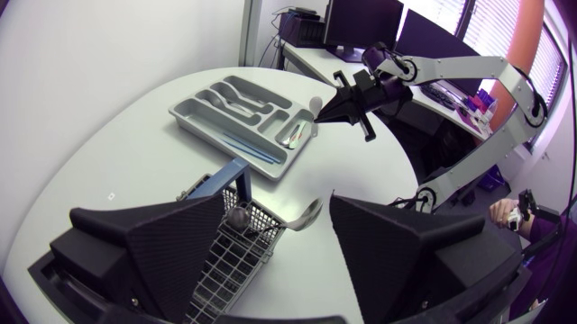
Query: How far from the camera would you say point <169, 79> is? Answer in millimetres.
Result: About 748 millimetres.
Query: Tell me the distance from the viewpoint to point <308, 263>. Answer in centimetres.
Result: About 33.6 centimetres.
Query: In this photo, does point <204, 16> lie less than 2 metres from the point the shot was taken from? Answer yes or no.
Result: Yes.
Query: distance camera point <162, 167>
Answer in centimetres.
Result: About 43.2 centimetres.
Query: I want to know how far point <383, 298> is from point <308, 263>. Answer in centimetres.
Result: About 33.3 centimetres.
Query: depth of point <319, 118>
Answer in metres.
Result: About 0.400 metres.
